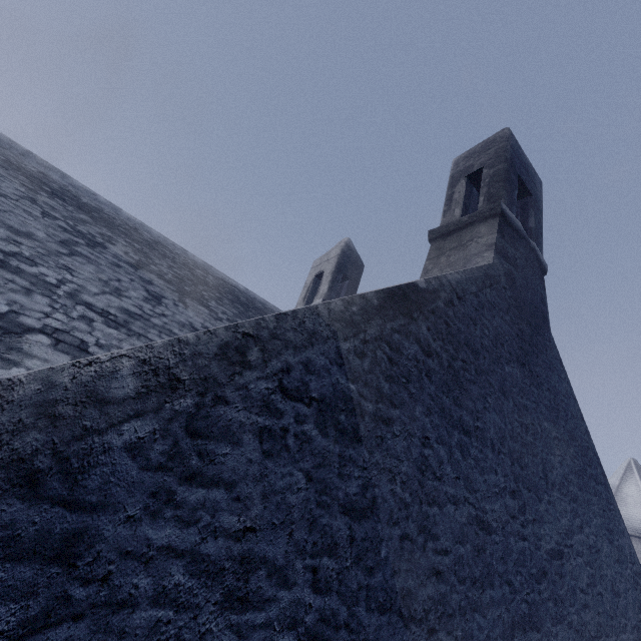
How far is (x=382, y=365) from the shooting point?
2.55 meters

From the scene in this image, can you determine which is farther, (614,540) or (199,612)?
(614,540)

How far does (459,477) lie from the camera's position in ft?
9.96

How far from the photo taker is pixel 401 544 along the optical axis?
2377 mm

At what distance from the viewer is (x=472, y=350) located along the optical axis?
3.61 metres

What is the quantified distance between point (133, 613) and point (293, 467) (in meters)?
0.90

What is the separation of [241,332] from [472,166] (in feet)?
21.9

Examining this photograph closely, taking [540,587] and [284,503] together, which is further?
[540,587]

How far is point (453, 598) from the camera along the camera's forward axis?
2.69 m

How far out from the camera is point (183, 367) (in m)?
1.60

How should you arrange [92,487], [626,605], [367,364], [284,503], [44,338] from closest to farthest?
[92,487] → [284,503] → [367,364] → [44,338] → [626,605]

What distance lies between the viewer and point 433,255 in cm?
589

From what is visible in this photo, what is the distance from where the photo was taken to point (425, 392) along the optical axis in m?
2.88

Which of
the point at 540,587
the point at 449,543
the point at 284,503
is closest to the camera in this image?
the point at 284,503

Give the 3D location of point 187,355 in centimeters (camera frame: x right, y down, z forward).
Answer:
(-68, 18, 164)

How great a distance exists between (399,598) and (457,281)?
300cm

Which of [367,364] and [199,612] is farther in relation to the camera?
[367,364]

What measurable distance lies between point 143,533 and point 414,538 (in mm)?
2013

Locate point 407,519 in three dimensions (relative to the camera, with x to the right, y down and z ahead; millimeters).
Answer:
(666, 1528, 2463)

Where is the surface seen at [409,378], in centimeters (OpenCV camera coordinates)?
(76, 50, 276)

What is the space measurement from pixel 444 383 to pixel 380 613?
1.85 metres

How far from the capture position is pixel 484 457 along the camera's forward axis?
3414 millimetres

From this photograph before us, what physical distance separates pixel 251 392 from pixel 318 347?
57cm
